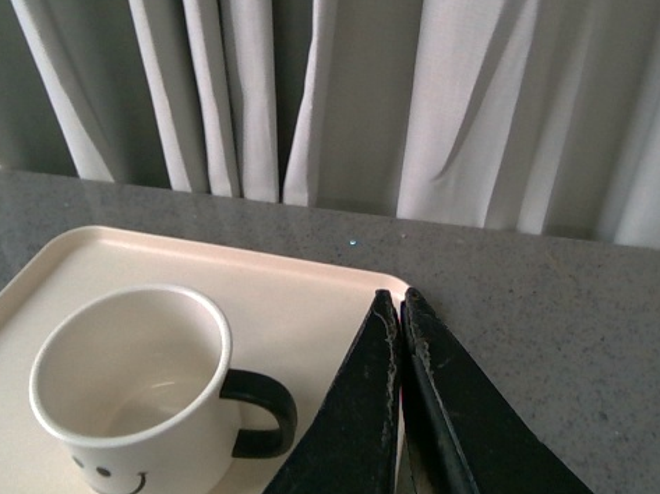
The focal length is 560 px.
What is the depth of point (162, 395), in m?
0.345
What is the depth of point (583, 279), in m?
0.433
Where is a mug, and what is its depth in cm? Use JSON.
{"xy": [137, 390], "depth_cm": 34.2}
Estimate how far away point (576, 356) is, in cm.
37.3
